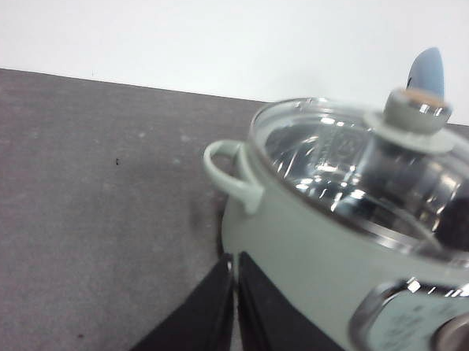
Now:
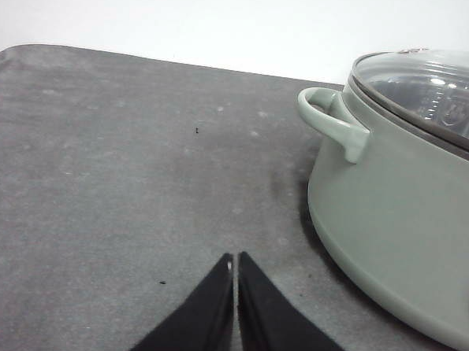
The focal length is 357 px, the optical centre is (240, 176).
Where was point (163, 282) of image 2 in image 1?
[81, 336]
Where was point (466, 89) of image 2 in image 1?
[353, 126]
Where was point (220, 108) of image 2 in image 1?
[141, 134]
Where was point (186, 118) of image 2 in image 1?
[106, 148]
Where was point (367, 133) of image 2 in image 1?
[261, 191]
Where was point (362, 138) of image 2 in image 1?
[257, 195]
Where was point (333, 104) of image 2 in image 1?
[236, 155]
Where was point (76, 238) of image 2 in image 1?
out of view
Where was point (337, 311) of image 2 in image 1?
hidden
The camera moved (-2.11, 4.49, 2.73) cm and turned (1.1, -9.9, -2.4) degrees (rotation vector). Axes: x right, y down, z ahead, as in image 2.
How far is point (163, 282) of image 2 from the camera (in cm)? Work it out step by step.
In image 1: (81, 336)
Lens distortion: small
Without the rotation = (81, 336) rotated by (-1.1, 9.9, 2.4) degrees = (143, 329)
Shift in y = 329 − 282 = 47 px
Pixels from centre = 329 − 176 = 153 px
Depth = (focal length × move down − pixels from centre × move ahead) ÷ shift = (357 × 4.49 − 153 × 2.73) ÷ 47 = (1602.93 − 417.69) ÷ 47 = 1185.24 ÷ 47 = 25.2 cm
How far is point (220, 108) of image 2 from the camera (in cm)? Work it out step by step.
In image 1: (141, 134)
Lens distortion: small
Without the rotation = (141, 134) rotated by (-1.1, 9.9, 2.4) degrees = (207, 139)
Shift in y = 139 − 108 = 31 px
Pixels from centre = 139 − 176 = -37 px
Depth = (focal length × move down − pixels from centre × move ahead) ÷ shift = (357 × 4.49 − (-37) × 2.73) ÷ 31 = (1602.93 − (-101.01)) ÷ 31 = 1703.94 ÷ 31 = 55.0 cm
